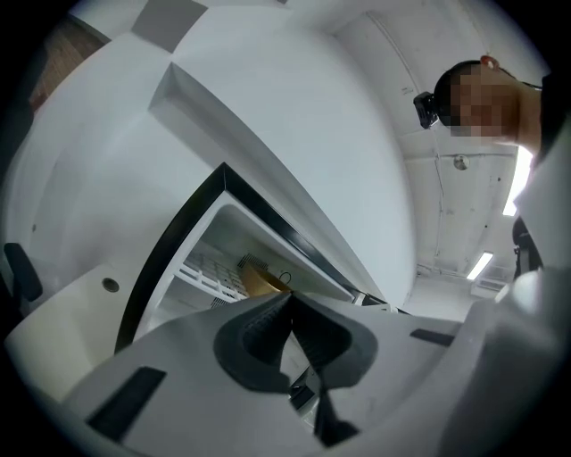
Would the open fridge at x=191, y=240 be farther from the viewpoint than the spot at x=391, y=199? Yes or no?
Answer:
no
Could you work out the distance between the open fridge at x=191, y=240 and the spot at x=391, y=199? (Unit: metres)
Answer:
1.442m
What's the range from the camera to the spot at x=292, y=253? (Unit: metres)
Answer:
0.189m
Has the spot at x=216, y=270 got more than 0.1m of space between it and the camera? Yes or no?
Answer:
yes
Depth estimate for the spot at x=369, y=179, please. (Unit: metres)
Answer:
0.814m
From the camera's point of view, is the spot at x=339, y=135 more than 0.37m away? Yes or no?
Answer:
yes
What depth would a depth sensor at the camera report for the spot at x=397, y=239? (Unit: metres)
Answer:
1.246m
